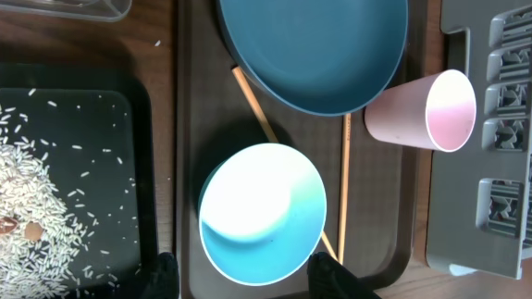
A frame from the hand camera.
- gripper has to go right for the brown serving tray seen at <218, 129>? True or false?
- false
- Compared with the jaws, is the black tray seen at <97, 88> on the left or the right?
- left
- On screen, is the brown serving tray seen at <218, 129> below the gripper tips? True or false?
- false
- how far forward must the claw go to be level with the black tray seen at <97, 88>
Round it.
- approx. 17 cm
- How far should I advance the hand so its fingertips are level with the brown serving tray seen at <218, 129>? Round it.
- approx. 19 cm
